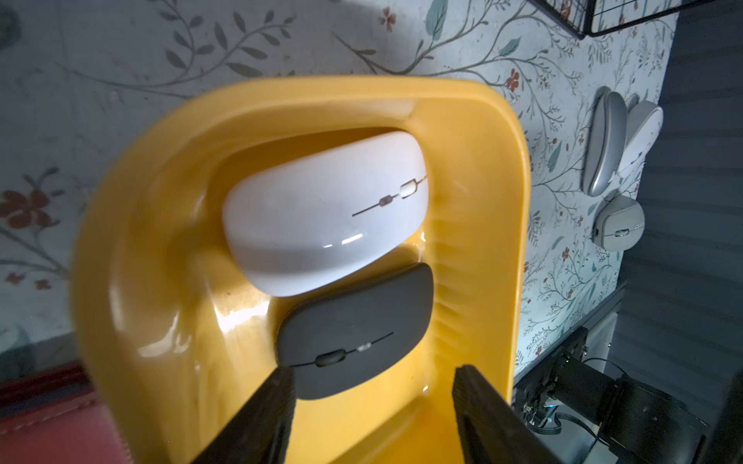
Pulling a blind down over this picture from the top, which disappears first: the white mouse at pixel (315,216) or the matte black mouse at pixel (346,334)? The white mouse.
If this photo were flipped upside down, would the matte black mouse at pixel (346,334) appear above the white mouse at pixel (315,216)? Yes.
